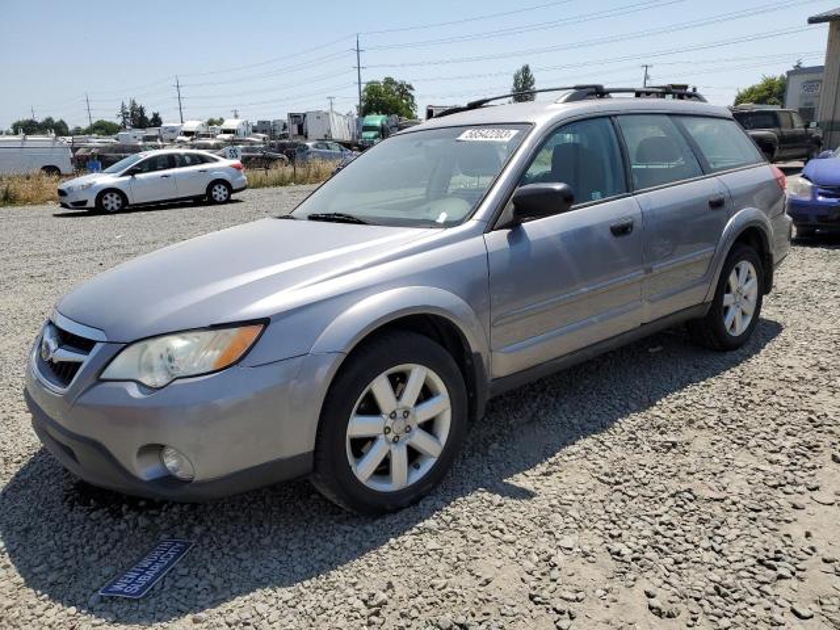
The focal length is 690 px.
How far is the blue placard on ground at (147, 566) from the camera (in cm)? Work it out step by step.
Opposite edges: (115, 597), (188, 541)
Real size ≈ 34.8 cm
Apparent size = √((188 − 115)² + (597 − 541)²) = 92 px
Distance from the camera = focal length × real size ÷ apparent size = 690 × 34.8 ÷ 92 = 261.0 cm
